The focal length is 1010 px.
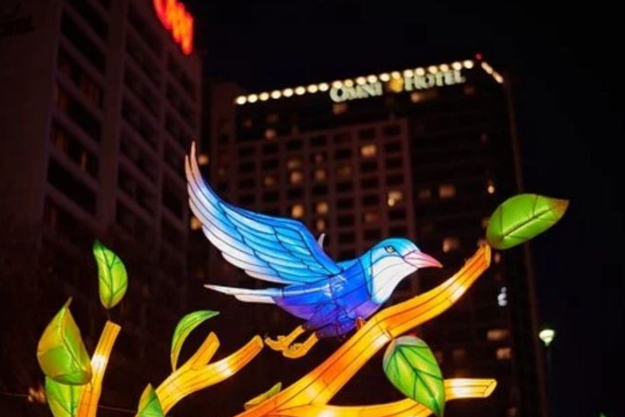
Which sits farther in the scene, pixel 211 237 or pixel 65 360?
pixel 211 237

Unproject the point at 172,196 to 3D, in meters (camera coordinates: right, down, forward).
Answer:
(-8.46, -0.74, 61.00)

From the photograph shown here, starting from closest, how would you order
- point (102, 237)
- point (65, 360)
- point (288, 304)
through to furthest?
point (65, 360) < point (288, 304) < point (102, 237)

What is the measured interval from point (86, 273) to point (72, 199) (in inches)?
318

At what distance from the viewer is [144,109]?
190 feet

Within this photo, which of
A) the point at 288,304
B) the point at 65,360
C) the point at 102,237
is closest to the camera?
the point at 65,360

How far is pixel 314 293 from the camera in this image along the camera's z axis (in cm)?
1631

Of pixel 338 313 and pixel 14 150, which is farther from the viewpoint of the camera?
pixel 14 150

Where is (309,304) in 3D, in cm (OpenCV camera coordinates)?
(-4, 155, 1634)

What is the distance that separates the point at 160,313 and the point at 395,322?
18.6m

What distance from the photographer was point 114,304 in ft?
56.2

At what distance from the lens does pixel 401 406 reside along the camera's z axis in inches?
614

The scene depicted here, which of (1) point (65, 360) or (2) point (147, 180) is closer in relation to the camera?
(1) point (65, 360)

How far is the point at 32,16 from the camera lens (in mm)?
48460

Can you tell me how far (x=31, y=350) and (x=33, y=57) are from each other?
23505 mm

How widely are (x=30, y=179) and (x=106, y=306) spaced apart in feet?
94.2

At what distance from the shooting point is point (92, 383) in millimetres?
16061

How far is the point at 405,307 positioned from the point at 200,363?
13.0 feet

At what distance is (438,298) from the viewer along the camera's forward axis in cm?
1528

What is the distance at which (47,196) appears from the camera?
44.2 meters

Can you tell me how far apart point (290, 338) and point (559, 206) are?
4.81 meters

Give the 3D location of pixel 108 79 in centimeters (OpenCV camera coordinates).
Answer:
(-1096, -694, 5410)

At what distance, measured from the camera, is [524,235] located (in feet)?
48.3
